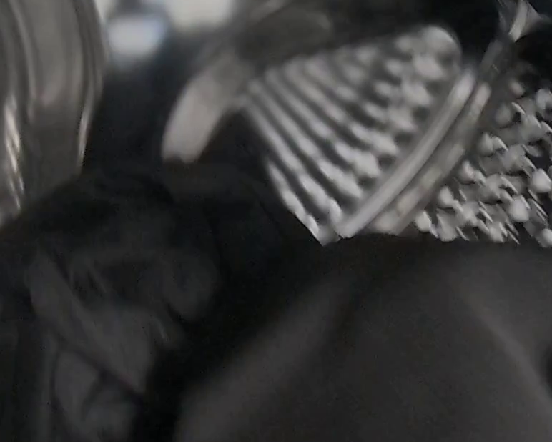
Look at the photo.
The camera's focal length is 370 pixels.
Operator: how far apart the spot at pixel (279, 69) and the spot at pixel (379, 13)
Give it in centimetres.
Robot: 7.3
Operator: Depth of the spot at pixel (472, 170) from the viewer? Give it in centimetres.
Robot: 28.4
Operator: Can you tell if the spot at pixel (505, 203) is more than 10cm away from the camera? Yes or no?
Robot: Yes
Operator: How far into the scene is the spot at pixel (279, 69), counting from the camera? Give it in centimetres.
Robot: 20.3
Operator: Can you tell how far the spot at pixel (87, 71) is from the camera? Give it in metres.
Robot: 0.151
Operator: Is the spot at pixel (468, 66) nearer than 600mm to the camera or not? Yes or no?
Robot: Yes
